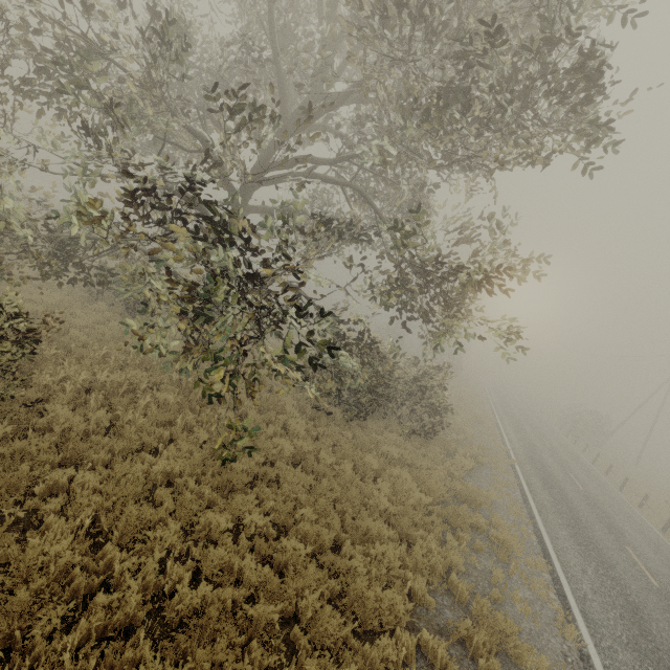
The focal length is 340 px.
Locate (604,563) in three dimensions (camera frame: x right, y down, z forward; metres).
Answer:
(8.73, 7.41, 10.85)

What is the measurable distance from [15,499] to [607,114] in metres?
12.6

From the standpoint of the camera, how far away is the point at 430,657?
555cm

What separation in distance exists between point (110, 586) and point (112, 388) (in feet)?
16.6

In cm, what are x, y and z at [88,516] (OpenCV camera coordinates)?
(-396, 291, 538)

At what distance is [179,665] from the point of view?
13.0 ft

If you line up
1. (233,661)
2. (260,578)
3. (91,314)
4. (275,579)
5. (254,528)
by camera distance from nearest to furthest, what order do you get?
(233,661) → (275,579) → (260,578) → (254,528) → (91,314)

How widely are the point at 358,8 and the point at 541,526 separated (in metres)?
15.4

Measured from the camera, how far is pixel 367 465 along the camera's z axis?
35.0 feet

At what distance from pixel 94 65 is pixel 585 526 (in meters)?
20.1

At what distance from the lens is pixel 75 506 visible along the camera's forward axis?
17.4 feet

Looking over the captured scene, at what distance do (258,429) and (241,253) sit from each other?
3.09 metres

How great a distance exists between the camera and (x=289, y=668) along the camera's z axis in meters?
4.59

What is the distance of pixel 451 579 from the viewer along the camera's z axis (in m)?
7.30

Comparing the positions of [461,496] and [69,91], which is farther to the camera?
[461,496]

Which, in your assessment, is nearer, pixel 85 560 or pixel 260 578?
pixel 85 560

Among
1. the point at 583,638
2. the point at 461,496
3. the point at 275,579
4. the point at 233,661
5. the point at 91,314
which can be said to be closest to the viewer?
the point at 233,661

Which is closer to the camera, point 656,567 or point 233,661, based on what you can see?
point 233,661

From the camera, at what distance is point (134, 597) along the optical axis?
4297mm

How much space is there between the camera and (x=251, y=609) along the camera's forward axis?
4.63m

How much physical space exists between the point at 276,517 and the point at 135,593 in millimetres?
3053

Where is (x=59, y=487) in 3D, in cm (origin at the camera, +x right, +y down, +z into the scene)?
(-464, 256, 564)

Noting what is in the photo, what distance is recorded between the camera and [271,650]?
4.84 meters
